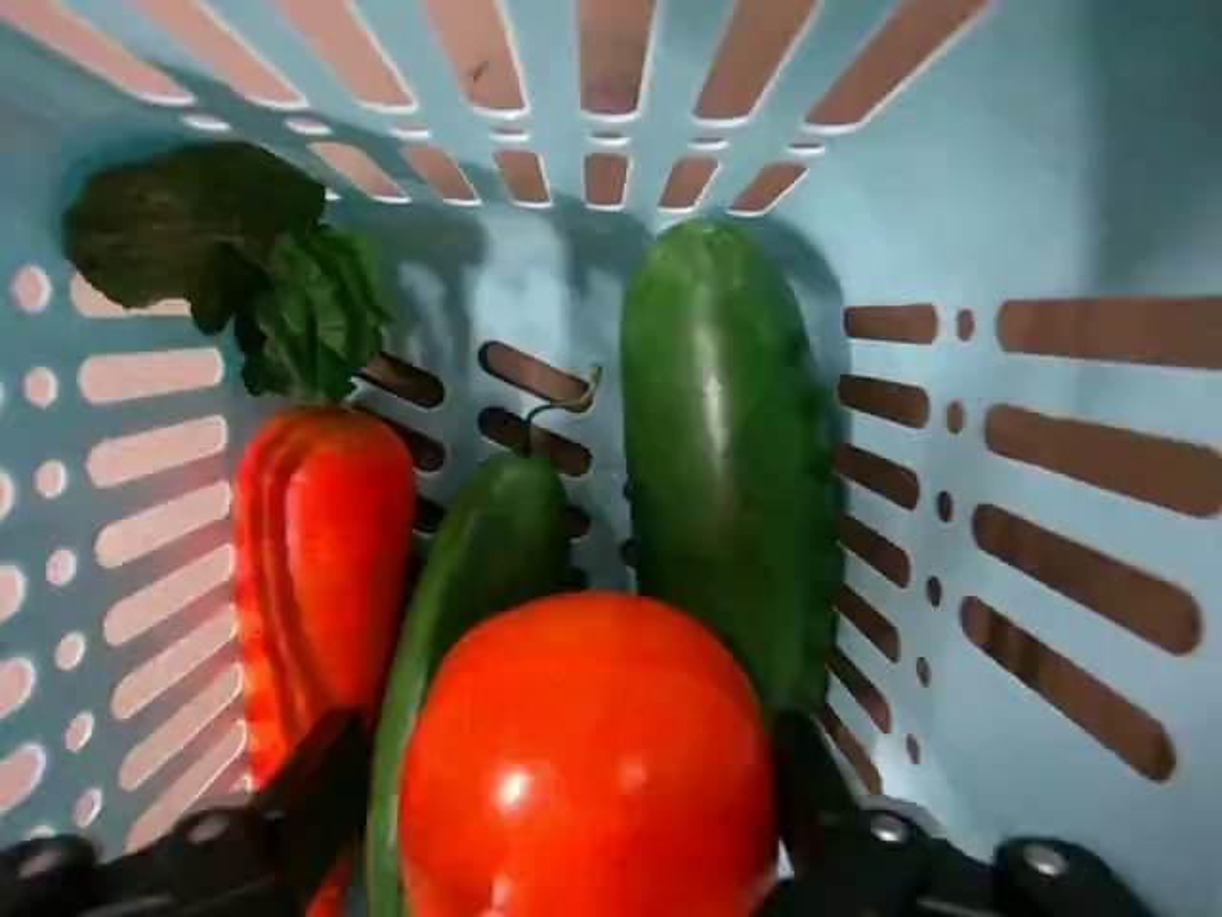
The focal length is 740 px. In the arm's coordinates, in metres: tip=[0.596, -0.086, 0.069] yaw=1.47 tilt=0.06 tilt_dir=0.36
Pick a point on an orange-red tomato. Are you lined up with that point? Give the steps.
Orange-red tomato: at (587, 772)
Going straight down, the gripper lands at: (572, 720)
Error right in the picture ≈ 0.004 m
Error up in the picture ≈ 0.012 m (measured parallel to the ground, though from here the point appears below the landing spot)
Picture right, in the arm's axes = (cos(yaw), sin(yaw)) = (cos(1.47), sin(1.47)) = (0.101, 0.995)
Picture up, in the arm's axes = (-sin(yaw), cos(yaw)) = (-0.995, 0.101)
Move = error right * picture right + error up * picture up = 0.004 * (0.101, 0.995) + 0.012 * (-0.995, 0.101) = (-0.012, 0.005) m
New position = tip + move = (0.596, -0.086) + (-0.012, 0.005) = (0.584, -0.081) m
Length of the move = sqrt((-0.012)^2 + 0.005^2) = 0.013 m
Lined up (within 0.02 m)? 0.013 < 0.02, so yes
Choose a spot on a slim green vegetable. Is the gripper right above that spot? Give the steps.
Slim green vegetable: at (499, 554)
Going straight down, the gripper lands at: (572, 720)
Error right in the picture ≈ -0.018 m
Error up in the picture ≈ 0.028 m
Picture right, in the arm's axes = (cos(yaw), sin(yaw)) = (cos(1.47), sin(1.47)) = (0.101, 0.995)
Picture up, in the arm's axes = (-sin(yaw), cos(yaw)) = (-0.995, 0.101)
Move = error right * picture right + error up * picture up = -0.018 * (0.101, 0.995) + 0.028 * (-0.995, 0.101) = (-0.030, -0.015) m
New position = tip + move = (0.596, -0.086) + (-0.030, -0.015) = (0.566, -0.101) m
Length of the move = sqrt((-0.030)^2 + (-0.015)^2) = 0.034 m
Lined up (within 0.02 m)? 0.034 >= 0.02, so no
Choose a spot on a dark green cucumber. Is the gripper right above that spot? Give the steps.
Dark green cucumber: at (728, 411)
Going straight down, the gripper lands at: (572, 720)
Error right in the picture ≈ 0.036 m
Error up in the picture ≈ 0.063 m
Picture right, in the arm's axes = (cos(yaw), sin(yaw)) = (cos(1.47), sin(1.47)) = (0.101, 0.995)
Picture up, in the arm's axes = (-sin(yaw), cos(yaw)) = (-0.995, 0.101)
Move = error right * picture right + error up * picture up = 0.036 * (0.101, 0.995) + 0.063 * (-0.995, 0.101) = (-0.059, 0.042) m
New position = tip + move = (0.596, -0.086) + (-0.059, 0.042) = (0.537, -0.044) m
Length of the move = sqrt((-0.059)^2 + 0.042^2) = 0.072 m
Lined up (within 0.02 m)? 0.072 >= 0.02, so no
